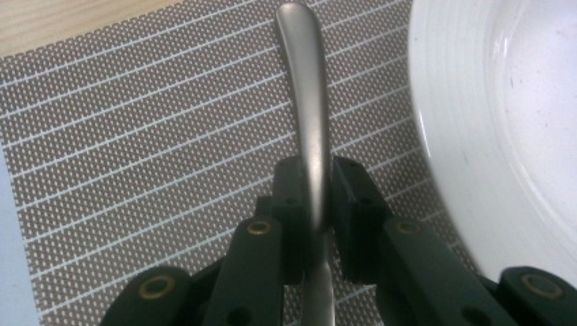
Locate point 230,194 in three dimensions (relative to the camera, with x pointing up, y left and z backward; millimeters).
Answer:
(-12, 21, -109)

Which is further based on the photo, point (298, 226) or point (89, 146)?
point (89, 146)

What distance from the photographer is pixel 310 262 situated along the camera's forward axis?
0.089 meters

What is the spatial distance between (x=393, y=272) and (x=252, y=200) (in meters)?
0.060

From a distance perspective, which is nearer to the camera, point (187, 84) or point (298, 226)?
point (298, 226)

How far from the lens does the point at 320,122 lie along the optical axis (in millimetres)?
100

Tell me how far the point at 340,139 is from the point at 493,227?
5.3 centimetres

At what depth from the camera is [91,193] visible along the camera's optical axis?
0.355 feet

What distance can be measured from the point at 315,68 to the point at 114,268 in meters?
0.100

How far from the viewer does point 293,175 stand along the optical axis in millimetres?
86

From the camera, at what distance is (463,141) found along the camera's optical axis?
0.274 feet

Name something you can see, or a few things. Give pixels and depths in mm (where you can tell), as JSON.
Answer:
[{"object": "striped mat", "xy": [136, 136], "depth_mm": 113}, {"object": "white plate", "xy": [502, 116]}, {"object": "metal handle", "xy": [309, 102], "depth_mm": 104}]

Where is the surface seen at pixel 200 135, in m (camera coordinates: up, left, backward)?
(0.011, 0.034, -0.114)

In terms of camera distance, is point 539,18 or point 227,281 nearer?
point 227,281

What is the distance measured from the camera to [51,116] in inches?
4.47

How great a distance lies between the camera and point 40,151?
11.1 centimetres

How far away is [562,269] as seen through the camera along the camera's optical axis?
0.268ft

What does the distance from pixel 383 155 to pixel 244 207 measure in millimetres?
56
